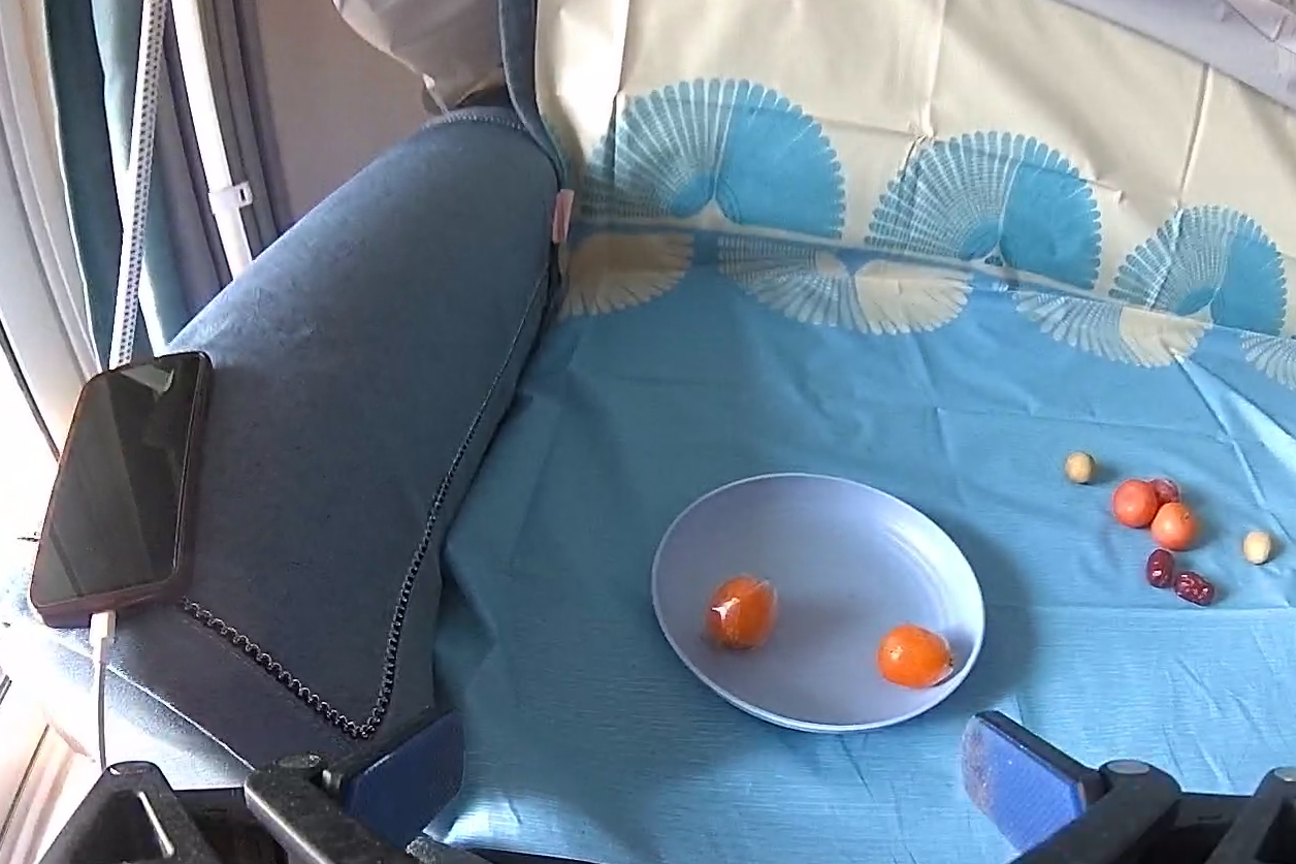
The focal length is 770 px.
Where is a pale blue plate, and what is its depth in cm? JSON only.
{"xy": [844, 524], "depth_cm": 50.1}
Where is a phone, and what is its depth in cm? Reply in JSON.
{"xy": [122, 483], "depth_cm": 25.9}
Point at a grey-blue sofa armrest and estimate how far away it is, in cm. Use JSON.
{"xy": [349, 421], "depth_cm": 36.6}
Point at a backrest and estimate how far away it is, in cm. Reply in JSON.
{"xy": [947, 112], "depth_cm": 66.7}
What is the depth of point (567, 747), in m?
0.370
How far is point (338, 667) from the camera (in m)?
0.308
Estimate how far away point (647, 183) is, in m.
0.712
